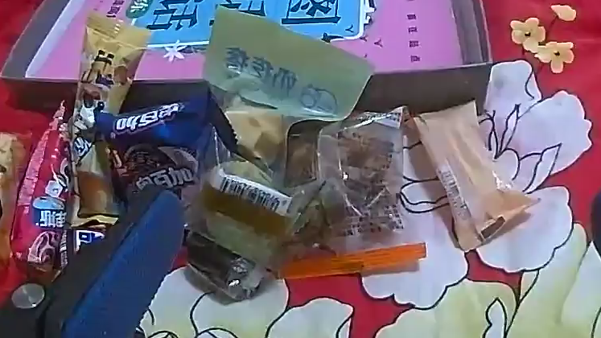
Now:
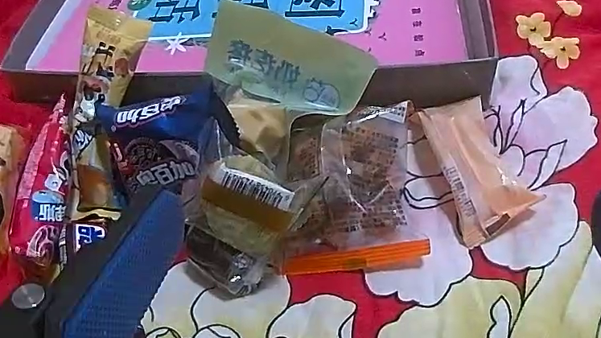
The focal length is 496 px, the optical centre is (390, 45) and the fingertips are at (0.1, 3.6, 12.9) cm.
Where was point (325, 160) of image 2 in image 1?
[322, 165]
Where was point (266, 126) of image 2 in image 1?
[264, 132]
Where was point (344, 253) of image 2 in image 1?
[342, 256]
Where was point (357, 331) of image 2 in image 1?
[355, 333]
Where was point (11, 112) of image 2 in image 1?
[11, 119]
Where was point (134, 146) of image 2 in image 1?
[133, 153]
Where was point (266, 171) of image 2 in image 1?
[264, 176]
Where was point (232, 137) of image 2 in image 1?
[229, 143]
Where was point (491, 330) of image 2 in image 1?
[487, 332]
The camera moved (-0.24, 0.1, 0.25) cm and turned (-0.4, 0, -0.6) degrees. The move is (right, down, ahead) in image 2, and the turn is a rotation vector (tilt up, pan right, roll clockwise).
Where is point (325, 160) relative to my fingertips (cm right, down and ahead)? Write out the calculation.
Same point in image 1: (322, 165)
Lens distortion: small
Corrected for the turn = (322, 165) rotated by (0.4, 0, 0.6) degrees = (321, 161)
Disparity in x = 321 − 325 = -4 px, too small to triangulate
Depth by eye ≈ 21.1 cm
Right of the camera = (x − centre x) × depth ÷ focal length = (325 − 390) × 21.1 ÷ 496 = -2.8 cm
Down from the camera = (y − centre y) × depth ÷ focal length = (160 − 45) × 21.1 ÷ 496 = 4.9 cm
From the fingertips = (right, down, depth) − fingertips = (-2.8, 4.9, 21.1) − (0.1, 3.6, 12.9) = (-2.9, 1.3, 8.2) cm
Between the fingers? no
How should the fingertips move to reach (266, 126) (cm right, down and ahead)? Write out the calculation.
Same point in image 1: (264, 132)
Lens distortion: small
Corrected for the turn = (264, 132) rotated by (0.4, 0, 0.6) degrees = (263, 127)
Disparity in x = 263 − 266 = -3 px, too small to triangulate
Depth by eye ≈ 22.2 cm
Right of the camera ≈ -5.7 cm
Down from the camera ≈ 3.8 cm
From the fingertips = (right, down, depth) − fingertips = (-5.7, 3.8, 22.2) − (0.1, 3.6, 12.9) = (-5.8, 0.2, 9.3) cm
Between the fingers? no
